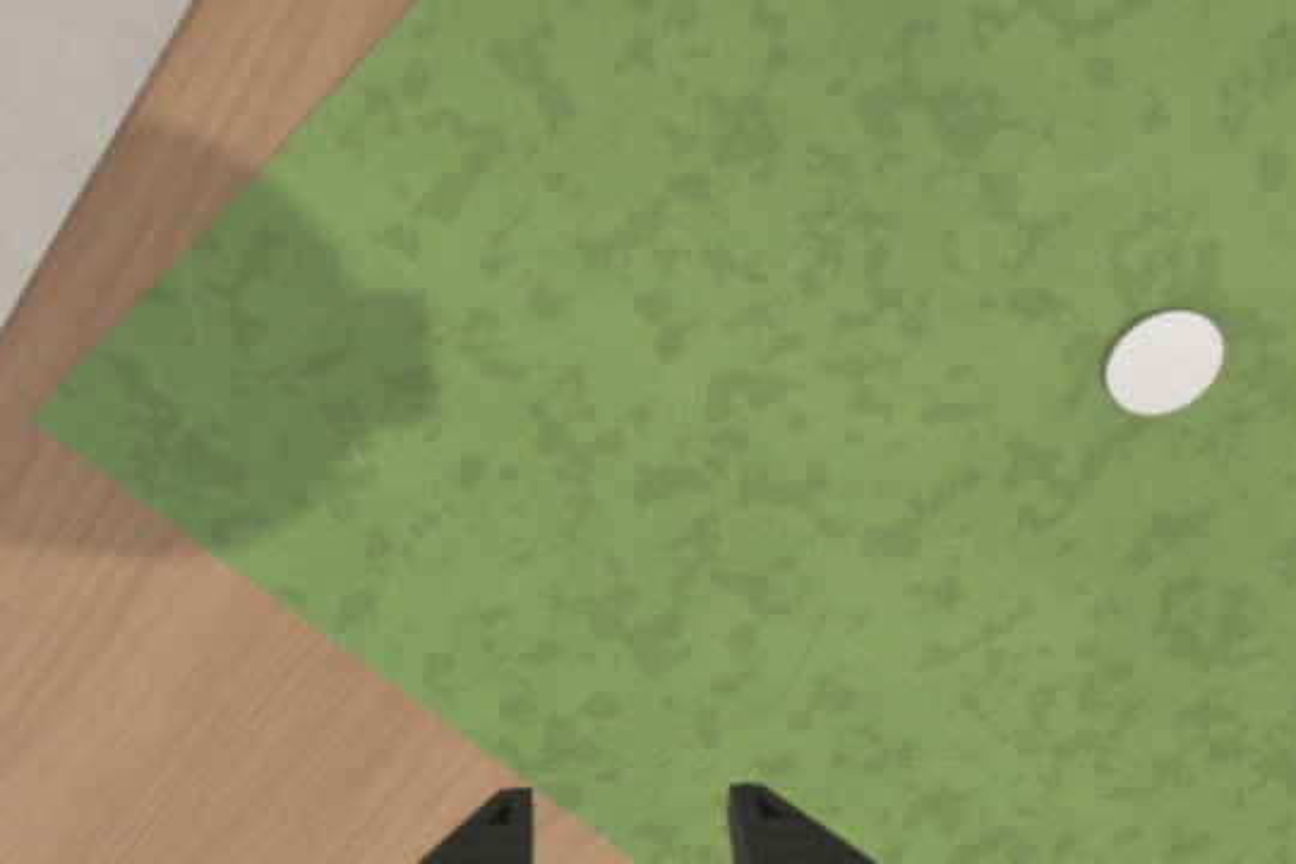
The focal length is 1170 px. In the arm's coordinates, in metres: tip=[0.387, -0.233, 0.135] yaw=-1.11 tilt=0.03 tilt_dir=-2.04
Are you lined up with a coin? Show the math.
Coin: pixel (1162, 361)
Going straight down, the gripper lands at: (587, 430)
Gap right in the image ≈ 0.116 m
Gap up in the image ≈ 0.014 m
Image right, in the arm's axes = (cos(yaw), sin(yaw)) = (cos(-1.11), sin(-1.11)) = (0.445, -0.896)
Image up, in the arm's axes = (-sin(yaw), cos(yaw)) = (0.896, 0.445)
Move = gap right × image right + gap up × image up = 0.116 × (0.445, -0.896) + 0.014 × (0.896, 0.445) = (0.064, -0.098) m
Goal = tip + move = (0.387, -0.233) + (0.064, -0.098) = (0.451, -0.331) m
Distance to move = √(0.064² + (-0.098)²) = 0.117 m
Lined up (within 0.02 m)? 0.117 ≥ 0.02, so no
